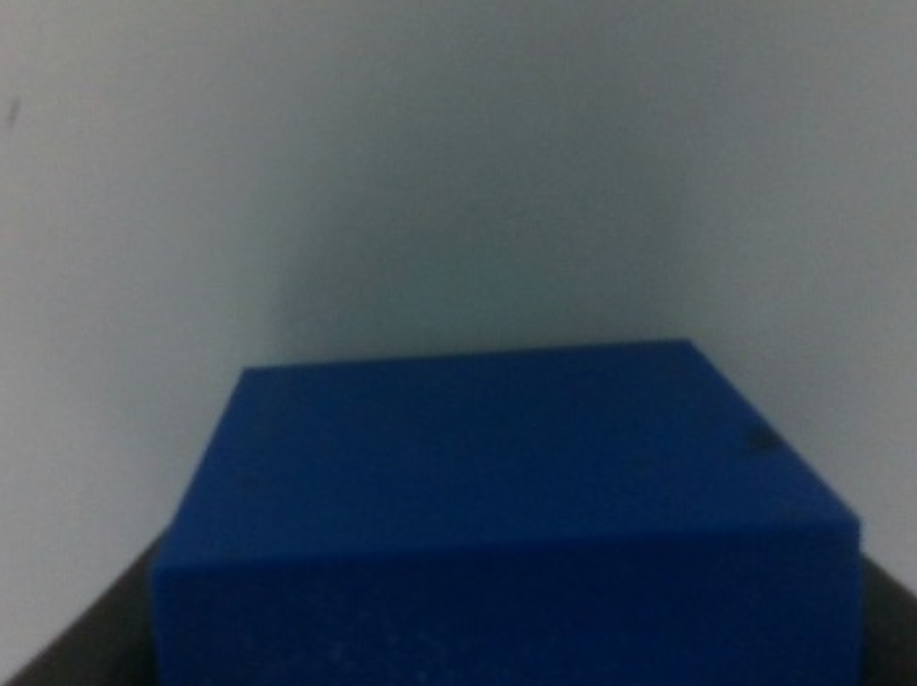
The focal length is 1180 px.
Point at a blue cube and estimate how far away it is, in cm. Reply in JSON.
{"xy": [509, 559], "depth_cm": 9.1}
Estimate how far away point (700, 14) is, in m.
0.14
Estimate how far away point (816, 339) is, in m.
0.15
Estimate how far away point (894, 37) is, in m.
0.14
